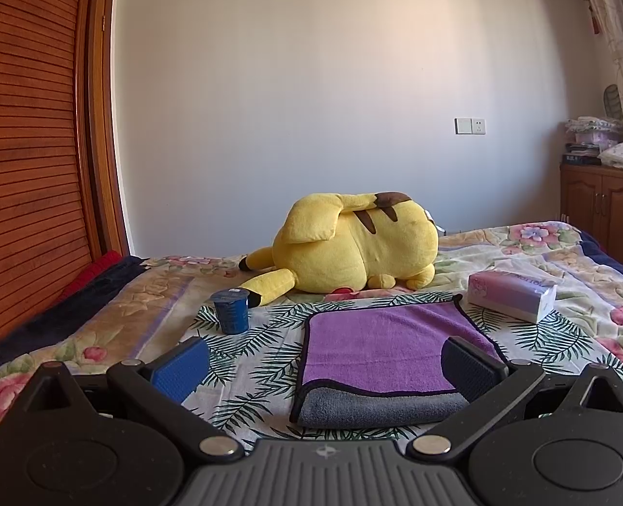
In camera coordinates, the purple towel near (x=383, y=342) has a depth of 534 millimeters.
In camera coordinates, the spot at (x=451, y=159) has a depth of 1734 millimeters.
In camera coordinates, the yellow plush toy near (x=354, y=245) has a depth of 805 millimeters.
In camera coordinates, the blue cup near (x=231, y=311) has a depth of 598 millimeters.
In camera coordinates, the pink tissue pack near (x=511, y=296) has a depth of 558 millimeters.
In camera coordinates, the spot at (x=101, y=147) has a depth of 1641 millimeters.
